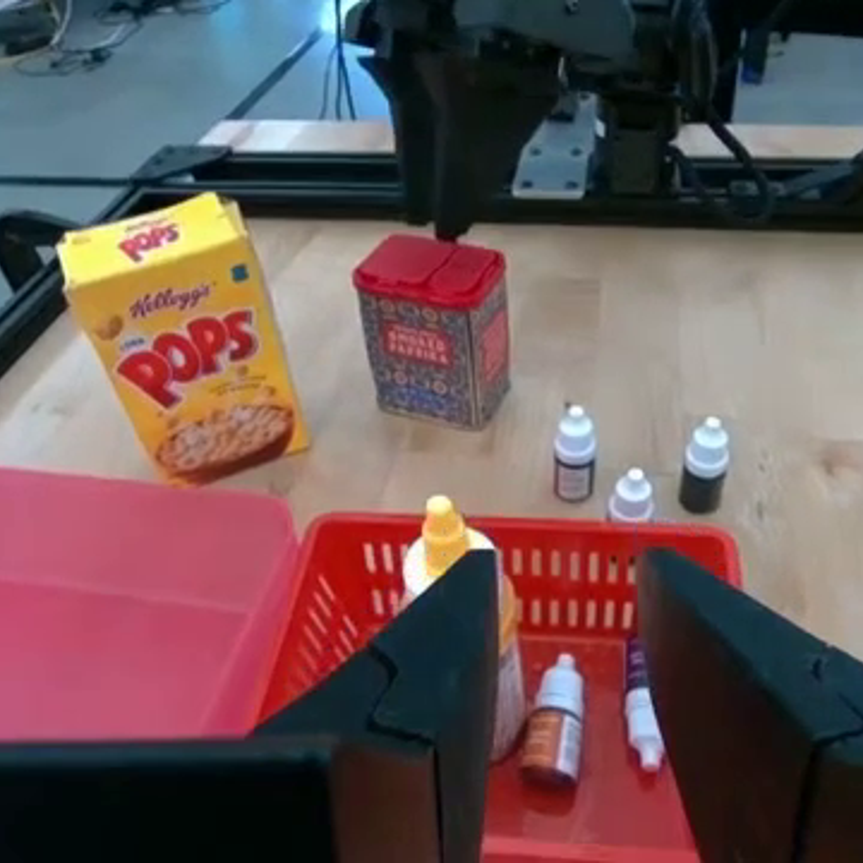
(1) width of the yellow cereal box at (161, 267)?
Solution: 0.071 m, roughly.
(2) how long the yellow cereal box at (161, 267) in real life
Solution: 0.125 m or so.
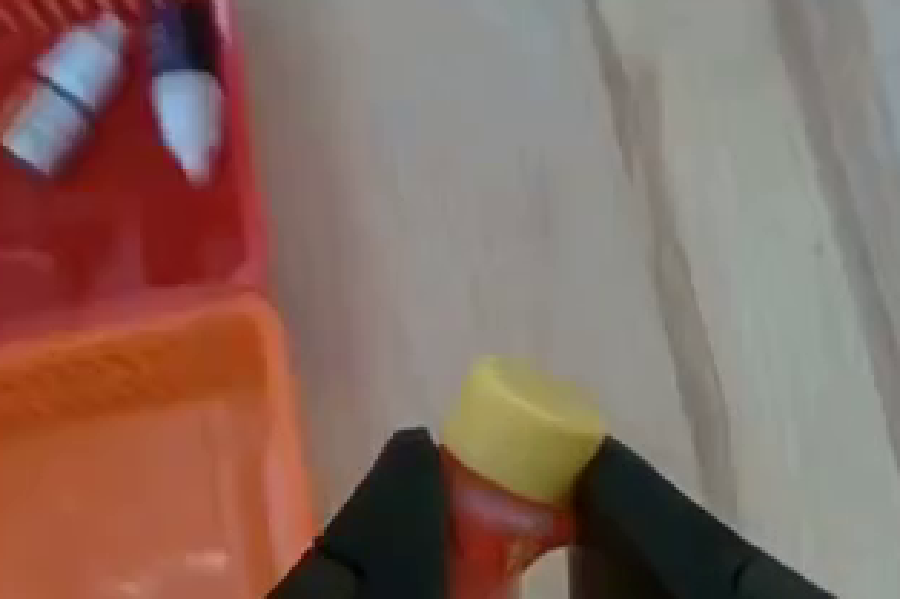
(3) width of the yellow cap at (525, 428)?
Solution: 0.014 m, roughly.
